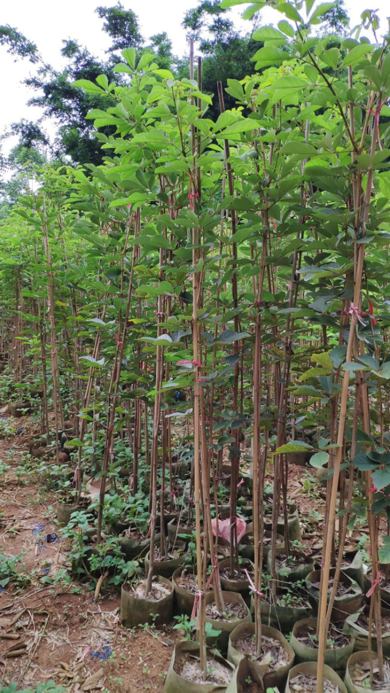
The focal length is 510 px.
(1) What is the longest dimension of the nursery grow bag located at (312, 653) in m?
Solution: 0.18 meters
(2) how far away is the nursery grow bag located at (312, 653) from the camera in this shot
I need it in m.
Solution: 1.50 meters
